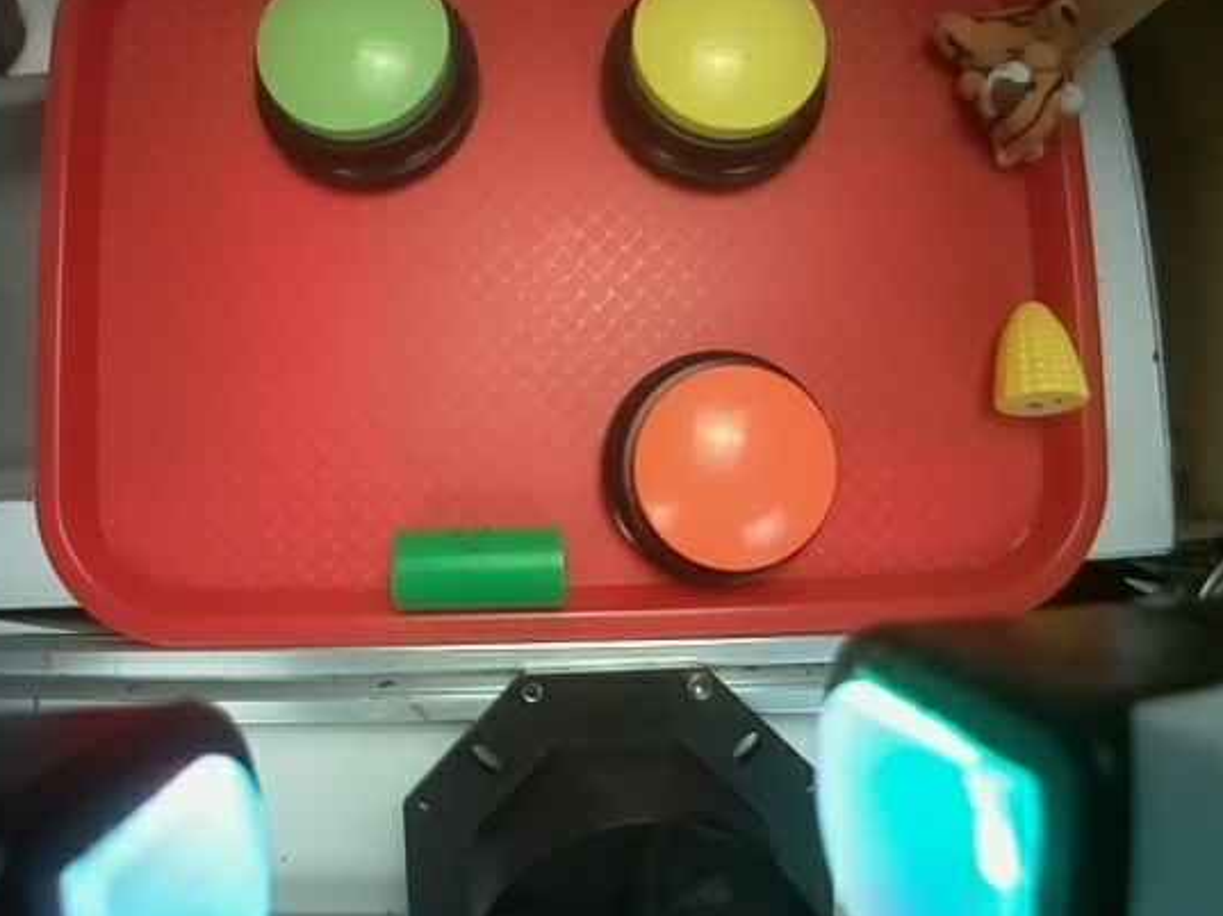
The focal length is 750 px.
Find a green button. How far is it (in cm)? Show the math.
Pixel: (351, 55)
Endpoints: (258, 47), (449, 47)
Span in pixels = 449 - 258 = 191 px
True span ≈ 7.0 cm
Distance from the camera = focal length · true span / span in pixels = 750 · 7.0 / 191 = 27.5 cm
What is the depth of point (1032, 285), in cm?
29.7
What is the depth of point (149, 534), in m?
0.285
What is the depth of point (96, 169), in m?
0.289
